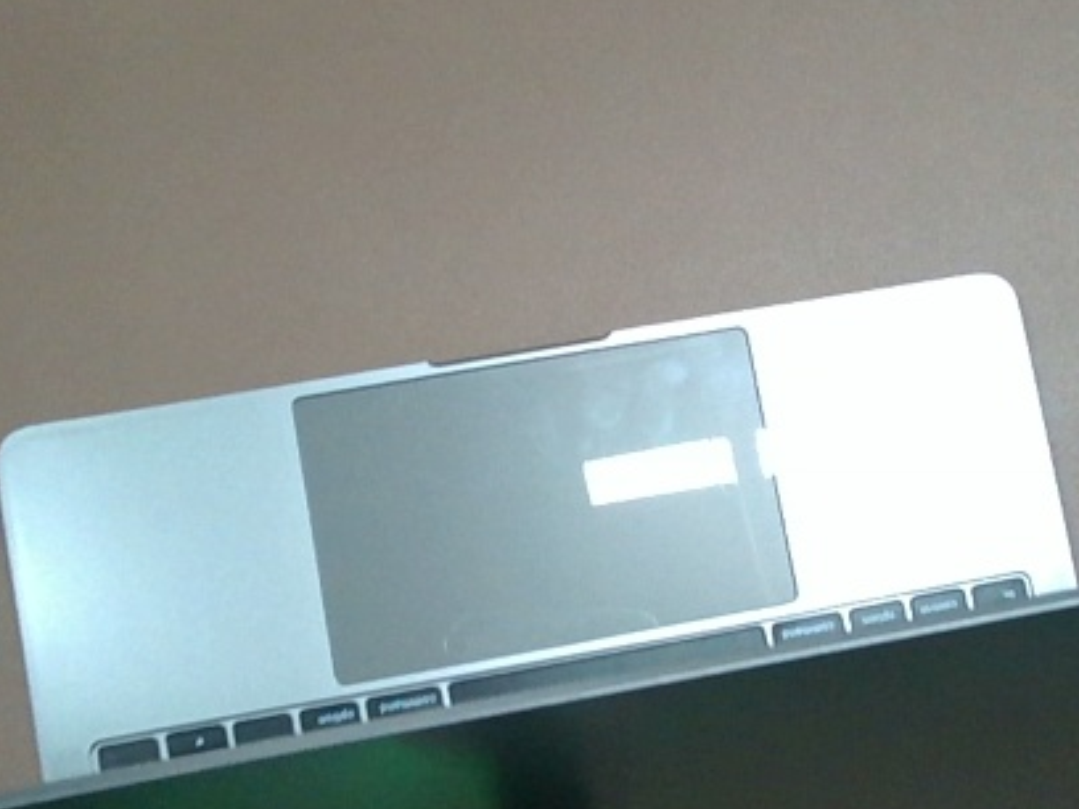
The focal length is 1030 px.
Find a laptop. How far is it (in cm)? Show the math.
Location: (249, 569)
Endpoints: (18, 607), (1047, 440)
Size in pixels = sqrt((1047 - 18)**2 + (607 - 440)**2) = 1042 px
Real size ~ 30.4 cm
Depth = focal length * real size / size in pixels = 1030 * 30.4 / 1042 = 30.0 cm
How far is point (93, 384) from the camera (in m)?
0.300
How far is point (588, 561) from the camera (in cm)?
29.8
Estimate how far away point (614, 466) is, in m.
0.301
